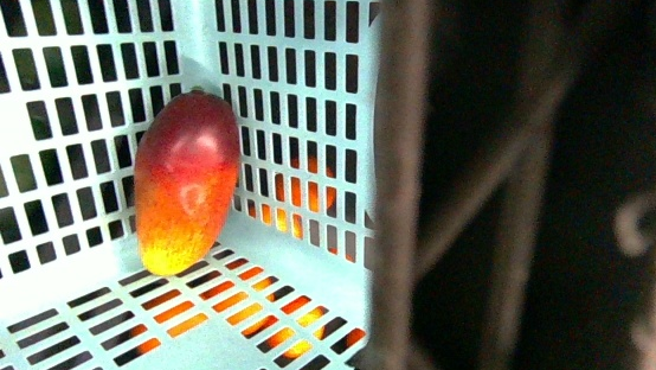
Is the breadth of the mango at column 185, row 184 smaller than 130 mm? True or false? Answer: true
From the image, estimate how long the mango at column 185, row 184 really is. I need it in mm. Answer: 109 mm
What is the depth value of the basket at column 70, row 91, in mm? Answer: 253 mm
